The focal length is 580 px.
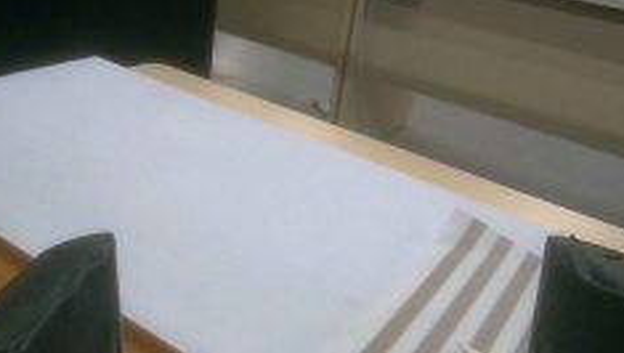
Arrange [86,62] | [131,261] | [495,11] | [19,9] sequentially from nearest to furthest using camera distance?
1. [131,261]
2. [86,62]
3. [19,9]
4. [495,11]

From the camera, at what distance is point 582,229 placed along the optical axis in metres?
0.50

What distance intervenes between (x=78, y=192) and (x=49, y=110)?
167mm

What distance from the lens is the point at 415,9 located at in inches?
66.44

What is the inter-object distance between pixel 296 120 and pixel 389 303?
1.044 ft

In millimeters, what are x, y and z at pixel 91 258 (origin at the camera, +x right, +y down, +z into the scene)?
(-32, 12, 82)

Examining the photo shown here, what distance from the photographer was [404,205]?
0.47 meters

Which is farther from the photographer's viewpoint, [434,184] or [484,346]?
[434,184]

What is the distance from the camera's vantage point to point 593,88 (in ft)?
4.95

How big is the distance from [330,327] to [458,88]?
1.47 meters

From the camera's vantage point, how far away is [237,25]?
200.5cm

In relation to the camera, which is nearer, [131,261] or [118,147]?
[131,261]

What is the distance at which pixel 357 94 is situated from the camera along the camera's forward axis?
1.88m

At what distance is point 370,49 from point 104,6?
32.19 inches

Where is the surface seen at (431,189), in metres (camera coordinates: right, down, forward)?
(0.101, 0.012, 0.505)

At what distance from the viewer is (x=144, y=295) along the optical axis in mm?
332

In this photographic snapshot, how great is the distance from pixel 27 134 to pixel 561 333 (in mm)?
505

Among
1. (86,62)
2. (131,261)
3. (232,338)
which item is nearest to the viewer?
(232,338)

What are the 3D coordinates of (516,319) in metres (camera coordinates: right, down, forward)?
(0.126, 0.089, 0.359)

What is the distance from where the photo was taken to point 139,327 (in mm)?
291

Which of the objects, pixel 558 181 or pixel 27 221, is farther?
pixel 558 181

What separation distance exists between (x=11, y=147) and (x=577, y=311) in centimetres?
48.5

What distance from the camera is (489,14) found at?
62.69 inches
